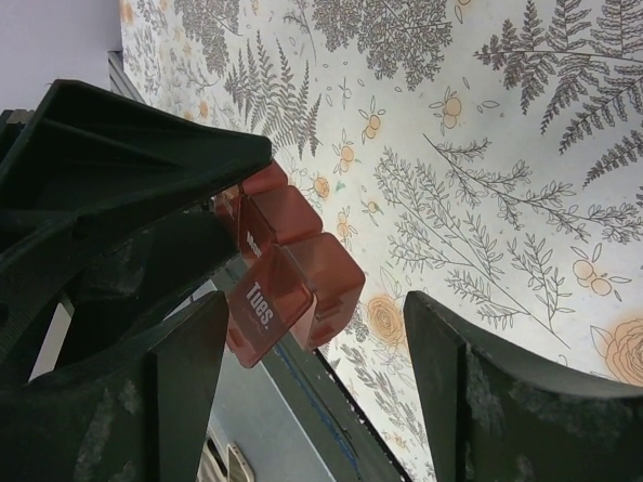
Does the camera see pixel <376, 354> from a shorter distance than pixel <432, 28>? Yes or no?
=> no
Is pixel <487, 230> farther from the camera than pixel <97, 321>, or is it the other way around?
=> pixel <487, 230>
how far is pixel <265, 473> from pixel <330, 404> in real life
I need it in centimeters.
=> 31.3 cm
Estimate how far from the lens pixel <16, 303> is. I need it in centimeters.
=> 10.8 cm
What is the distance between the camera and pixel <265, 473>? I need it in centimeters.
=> 65.1 cm
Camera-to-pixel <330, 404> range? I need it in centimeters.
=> 42.7 cm
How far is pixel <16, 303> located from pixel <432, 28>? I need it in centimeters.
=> 22.6 cm
